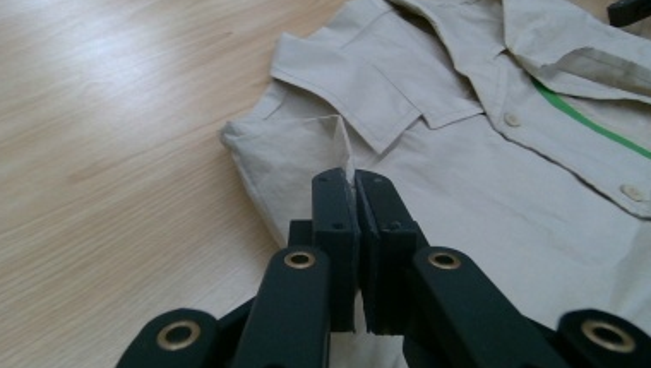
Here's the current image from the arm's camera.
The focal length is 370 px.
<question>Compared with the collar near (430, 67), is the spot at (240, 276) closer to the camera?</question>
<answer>Yep</answer>
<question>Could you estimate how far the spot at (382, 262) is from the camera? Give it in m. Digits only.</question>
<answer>0.078</answer>
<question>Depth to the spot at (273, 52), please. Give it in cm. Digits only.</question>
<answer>26.0</answer>
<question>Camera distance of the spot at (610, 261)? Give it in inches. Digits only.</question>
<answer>7.2</answer>
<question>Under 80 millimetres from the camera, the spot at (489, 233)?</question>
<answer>Nope</answer>
